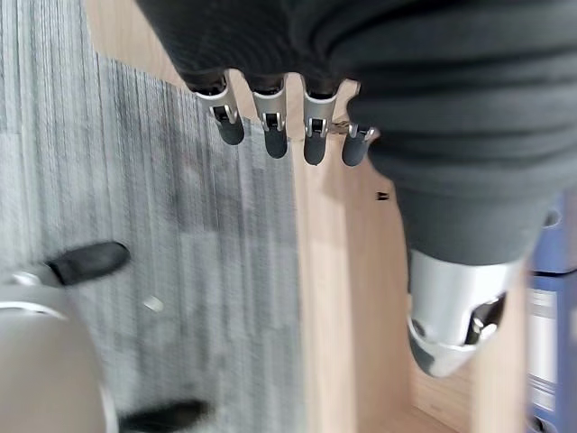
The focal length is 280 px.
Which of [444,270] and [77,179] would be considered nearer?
[444,270]

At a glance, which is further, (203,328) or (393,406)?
(393,406)

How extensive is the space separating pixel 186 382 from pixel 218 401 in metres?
0.088

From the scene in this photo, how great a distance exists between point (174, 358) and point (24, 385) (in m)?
0.403

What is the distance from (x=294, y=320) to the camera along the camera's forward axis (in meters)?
0.681

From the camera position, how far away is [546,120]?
47mm

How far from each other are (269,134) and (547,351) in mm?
463

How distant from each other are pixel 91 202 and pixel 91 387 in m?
0.363

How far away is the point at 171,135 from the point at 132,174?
105 mm

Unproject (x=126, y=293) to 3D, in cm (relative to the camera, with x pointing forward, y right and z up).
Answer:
(51.3, -30.4, -11.5)

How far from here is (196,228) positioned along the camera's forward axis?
570mm

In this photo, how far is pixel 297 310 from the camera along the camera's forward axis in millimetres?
687

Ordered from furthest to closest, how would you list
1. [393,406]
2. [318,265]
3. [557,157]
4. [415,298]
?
1. [393,406]
2. [318,265]
3. [415,298]
4. [557,157]

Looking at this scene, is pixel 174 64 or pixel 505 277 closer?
pixel 505 277

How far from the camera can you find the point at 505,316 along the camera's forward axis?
347 mm

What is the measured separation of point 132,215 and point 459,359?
1.828 feet

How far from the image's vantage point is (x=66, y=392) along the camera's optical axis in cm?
20.6

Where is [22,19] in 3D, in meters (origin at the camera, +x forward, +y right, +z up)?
(0.444, -0.437, 0.338)

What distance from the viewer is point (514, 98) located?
0.149 feet

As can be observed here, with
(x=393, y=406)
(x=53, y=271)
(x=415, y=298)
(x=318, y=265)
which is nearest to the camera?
(x=415, y=298)

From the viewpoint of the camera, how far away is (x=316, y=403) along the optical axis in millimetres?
671

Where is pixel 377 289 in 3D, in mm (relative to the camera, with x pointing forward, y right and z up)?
(716, 209, -149)

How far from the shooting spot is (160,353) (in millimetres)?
540
